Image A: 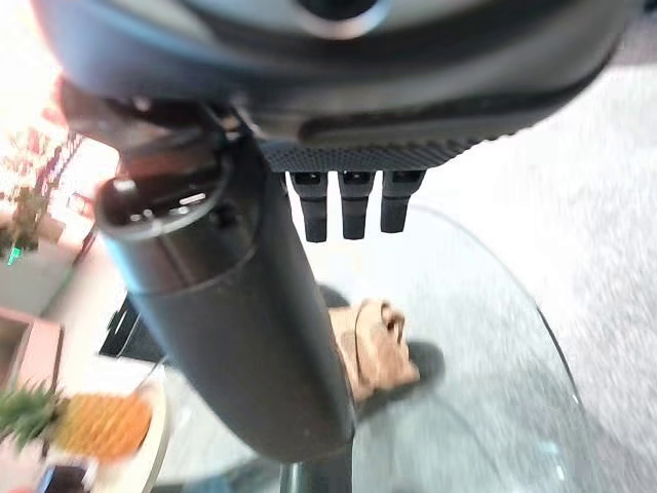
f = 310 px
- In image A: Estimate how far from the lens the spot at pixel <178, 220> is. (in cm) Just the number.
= 4.8
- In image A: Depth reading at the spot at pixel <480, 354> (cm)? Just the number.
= 52.1
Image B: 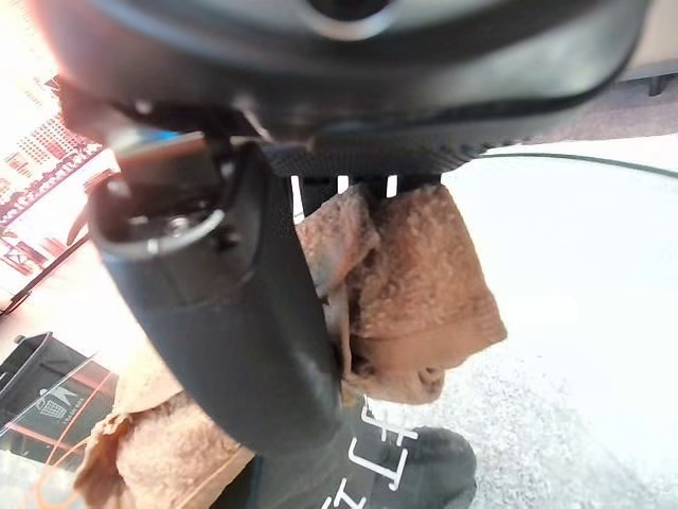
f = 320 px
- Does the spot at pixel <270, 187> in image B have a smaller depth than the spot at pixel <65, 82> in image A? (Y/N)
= N
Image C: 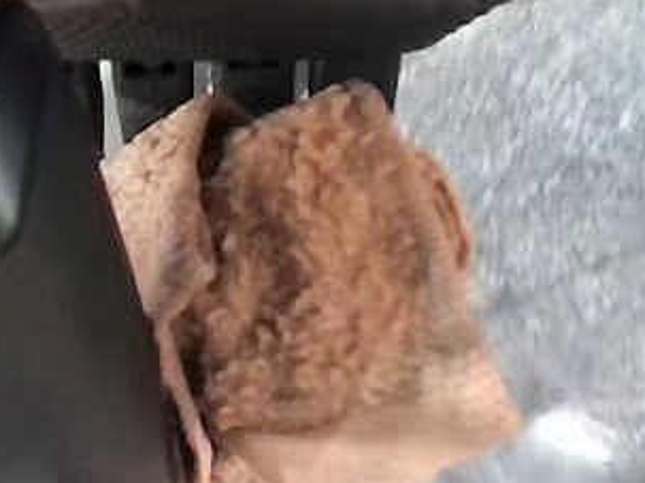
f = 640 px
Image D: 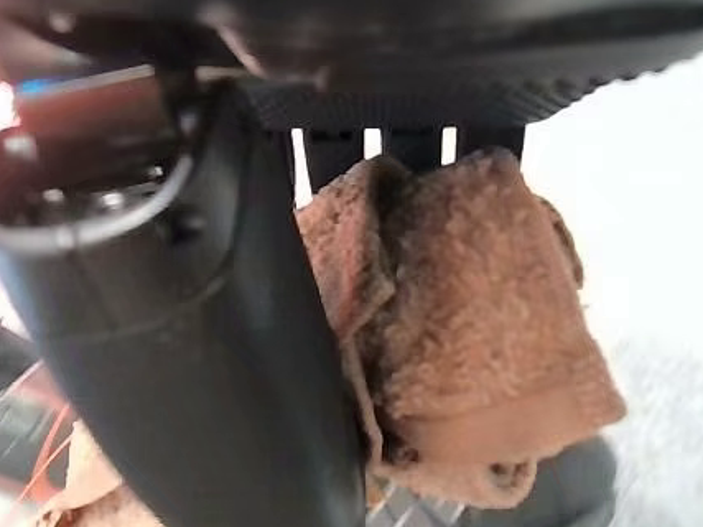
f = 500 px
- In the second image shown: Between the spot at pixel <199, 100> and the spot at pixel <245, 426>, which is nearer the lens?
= spot at pixel <199, 100>
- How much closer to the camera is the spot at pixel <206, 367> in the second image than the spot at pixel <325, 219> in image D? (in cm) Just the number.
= 2.2
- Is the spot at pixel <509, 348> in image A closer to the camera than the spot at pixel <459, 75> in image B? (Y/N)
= N
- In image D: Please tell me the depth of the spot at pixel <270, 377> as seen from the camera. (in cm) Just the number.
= 6.4
